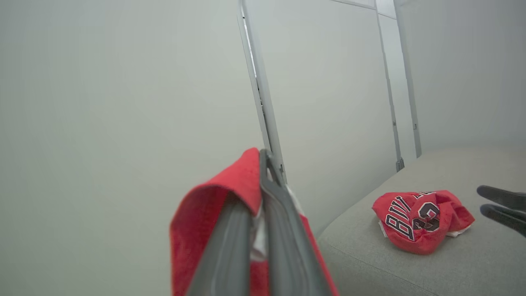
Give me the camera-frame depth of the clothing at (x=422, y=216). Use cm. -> I'd estimate 41.7 cm.
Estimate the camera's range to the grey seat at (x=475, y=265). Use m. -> 0.347 m.
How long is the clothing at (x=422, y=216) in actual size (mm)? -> About 176 mm.
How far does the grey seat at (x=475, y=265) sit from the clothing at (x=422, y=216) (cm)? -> approx 11.6 cm
